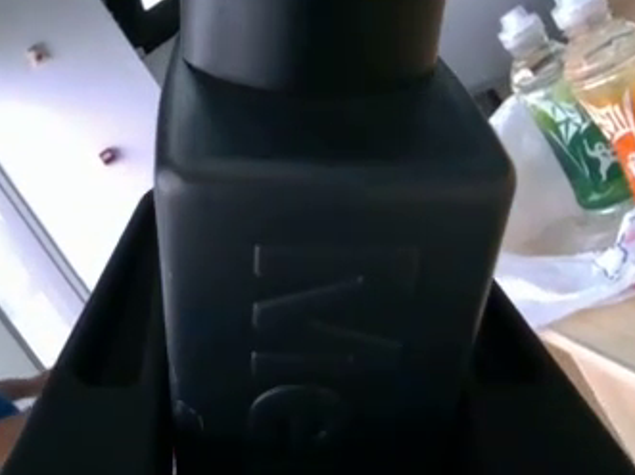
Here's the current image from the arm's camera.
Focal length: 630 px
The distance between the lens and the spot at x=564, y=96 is 61.8 centimeters.
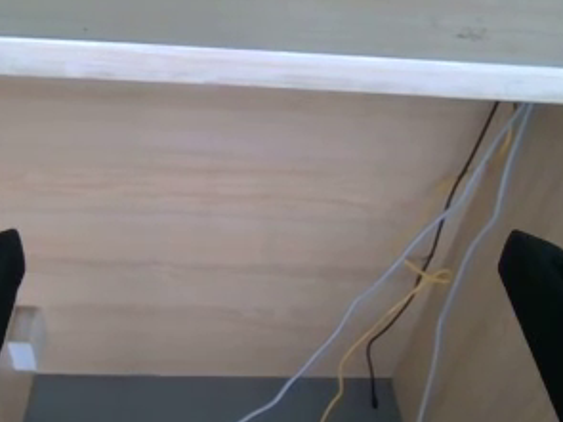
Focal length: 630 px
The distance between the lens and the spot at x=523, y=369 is 82.5 centimeters.
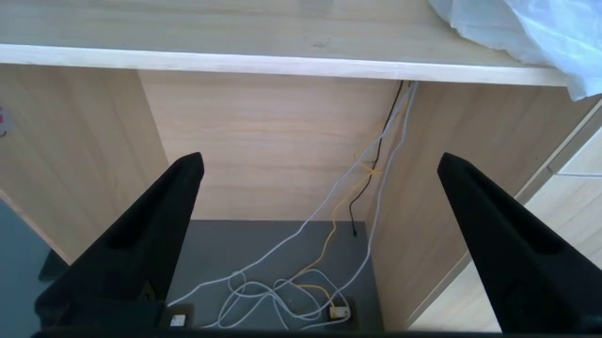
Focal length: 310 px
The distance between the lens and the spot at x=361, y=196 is 112.6 centimeters.
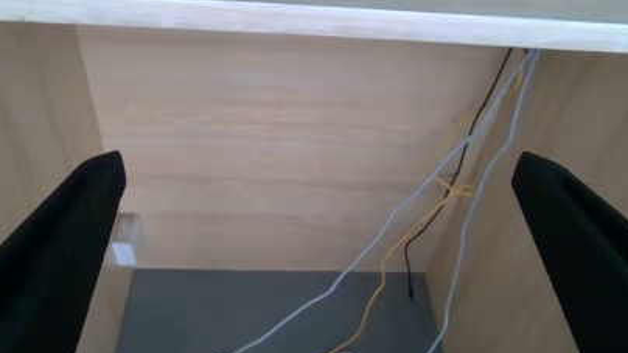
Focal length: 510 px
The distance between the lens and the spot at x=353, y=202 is 108.4 centimeters.
